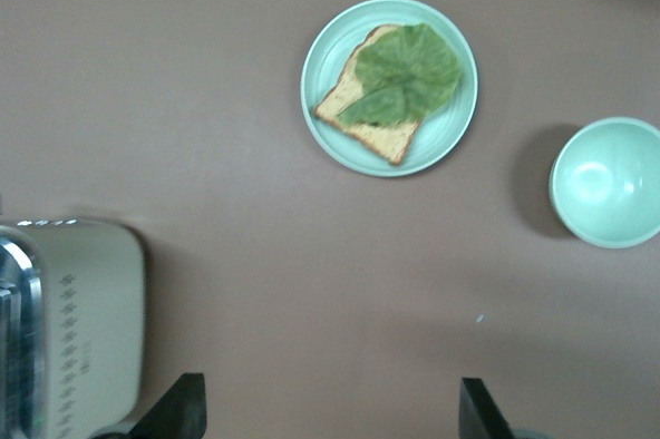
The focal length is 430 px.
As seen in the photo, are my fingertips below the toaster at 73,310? yes
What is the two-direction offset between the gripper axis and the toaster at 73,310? left: 10.1 inches, down: 1.0 inches
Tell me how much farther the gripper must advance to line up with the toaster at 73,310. approx. 9.2 inches
